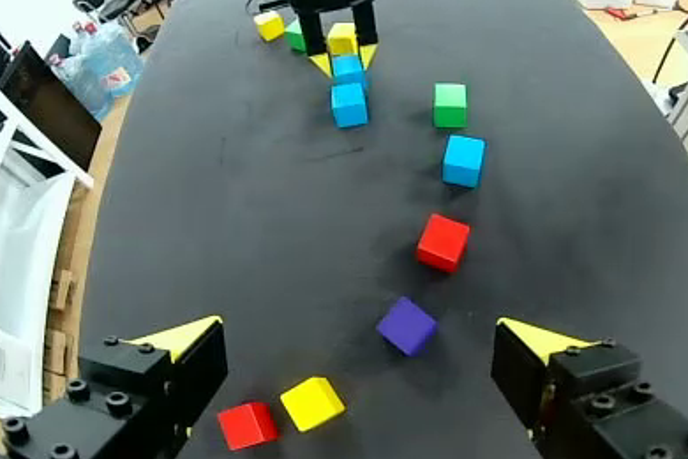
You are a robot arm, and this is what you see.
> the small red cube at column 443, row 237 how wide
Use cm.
Somewhere near 3.2 centimeters.
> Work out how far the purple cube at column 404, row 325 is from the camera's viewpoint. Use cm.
23.6 centimeters.
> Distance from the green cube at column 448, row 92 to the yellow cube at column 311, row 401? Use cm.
Close to 28.4 centimeters.
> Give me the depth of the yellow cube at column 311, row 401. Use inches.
Close to 8.6 inches.
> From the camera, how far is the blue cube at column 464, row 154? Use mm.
Its depth is about 297 millimeters.
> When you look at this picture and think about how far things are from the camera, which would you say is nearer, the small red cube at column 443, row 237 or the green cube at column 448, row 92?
the small red cube
